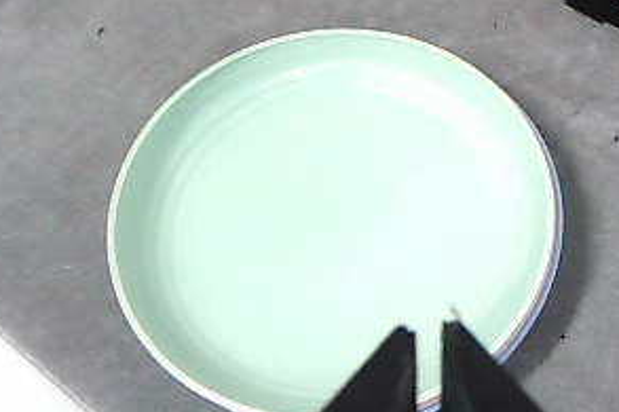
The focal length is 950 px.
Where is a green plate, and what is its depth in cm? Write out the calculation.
Position in the image: (339, 184)
Opposite edges: (108, 252), (559, 199)
Span in the image = sqrt((559 - 108)^2 + (252 - 199)^2) = 454 px
Physical span: about 20.9 cm
Distance = focal length * physical span / span in the image = 950 * 20.9 / 454 = 43.7 cm
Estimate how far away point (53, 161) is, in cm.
51.0
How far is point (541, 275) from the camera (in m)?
0.418
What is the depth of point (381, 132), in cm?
48.5
